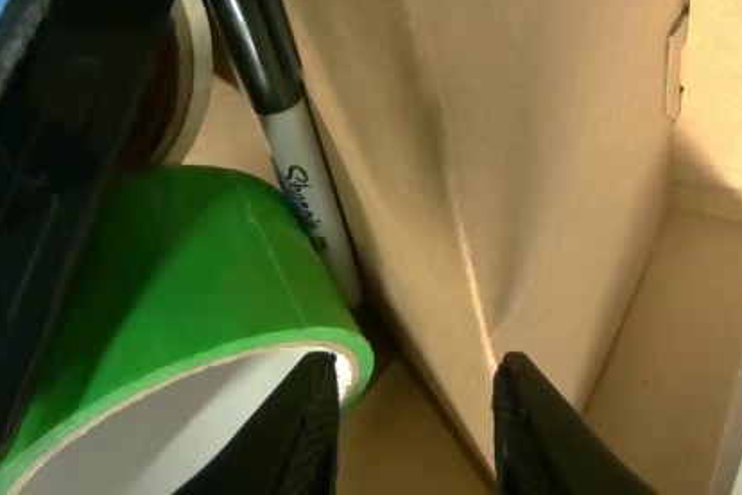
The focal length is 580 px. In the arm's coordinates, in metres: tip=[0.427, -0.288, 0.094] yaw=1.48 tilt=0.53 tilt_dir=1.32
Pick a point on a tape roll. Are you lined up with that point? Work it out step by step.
Tape roll: at (201, 305)
Spot straight below the gripper: (296, 199)
Gap right in the picture ≈ -0.028 m
Gap up in the picture ≈ -0.001 m
Picture right, in the arm's axes = (cos(yaw), sin(yaw)) = (cos(1.48), sin(1.48)) = (0.091, 0.996)
Picture up, in the arm's axes = (-sin(yaw), cos(yaw)) = (-0.996, 0.091)
Move = gap right × picture right + gap up × picture up = -0.028 × (0.091, 0.996) + (-0.001) × (-0.996, 0.091) = (-0.002, -0.028) m
Target = tip + move = (0.427, -0.288) + (-0.002, -0.028) = (0.425, -0.316) m
Distance to move = √((-0.002)² + (-0.028)²) = 0.028 m
Lined up (within 0.02 m)? 0.028 ≥ 0.02, so no
